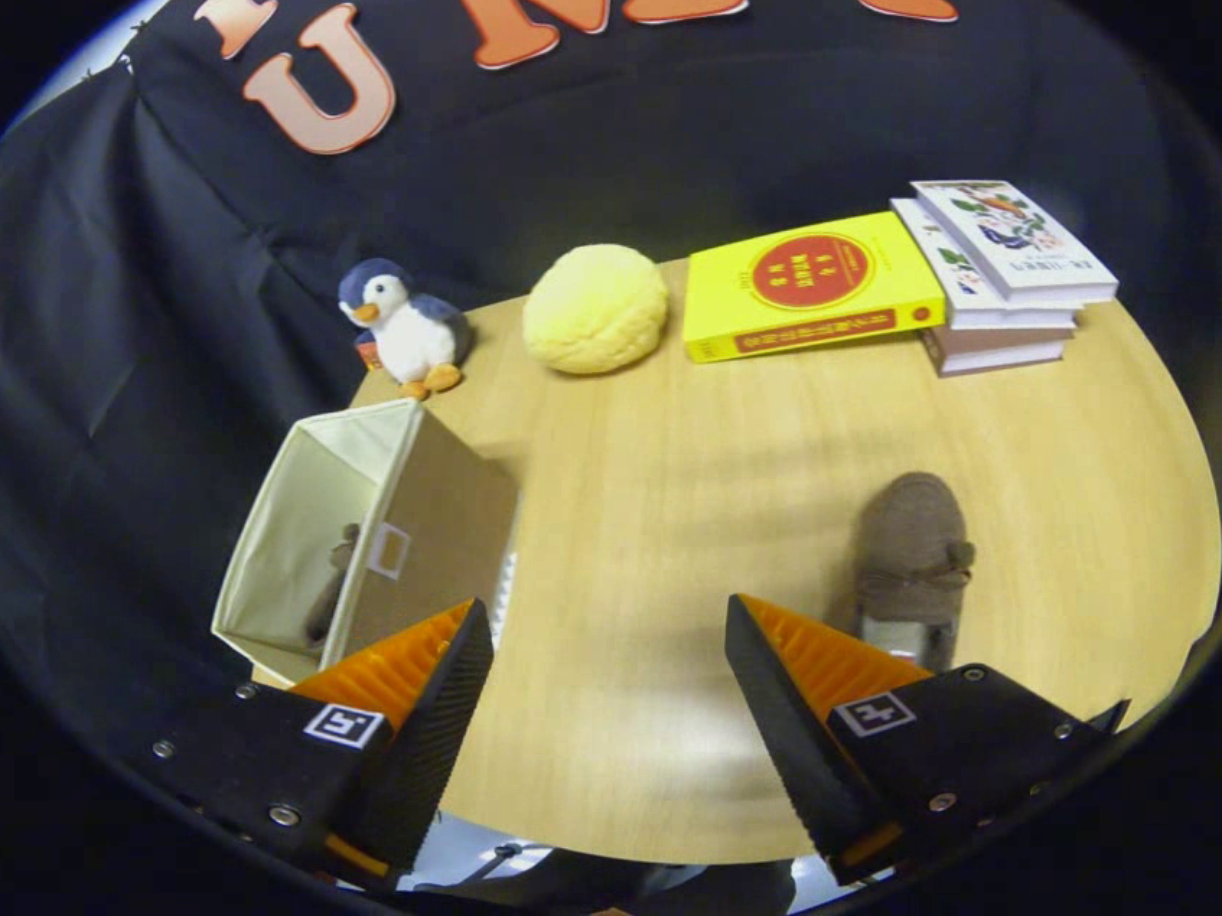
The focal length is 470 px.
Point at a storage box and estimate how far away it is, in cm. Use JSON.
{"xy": [427, 502], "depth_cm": 33.1}
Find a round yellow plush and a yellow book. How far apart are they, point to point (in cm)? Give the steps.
Round yellow plush: at (595, 312), depth ≈ 45.3 cm
Yellow book: at (825, 283), depth ≈ 41.7 cm
Offset in the image plane ≈ 23.1 cm
Depth offset = 45.3 - 41.7 = 3.6 cm
Total distance = √(offset in the image plane² + depth offset²) = √(23.1² + 3.6²) = 23.4 cm
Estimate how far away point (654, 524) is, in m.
0.390
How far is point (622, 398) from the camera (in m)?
0.494
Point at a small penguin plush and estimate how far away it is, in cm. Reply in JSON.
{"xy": [414, 322], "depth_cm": 57.1}
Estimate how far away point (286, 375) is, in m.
0.876
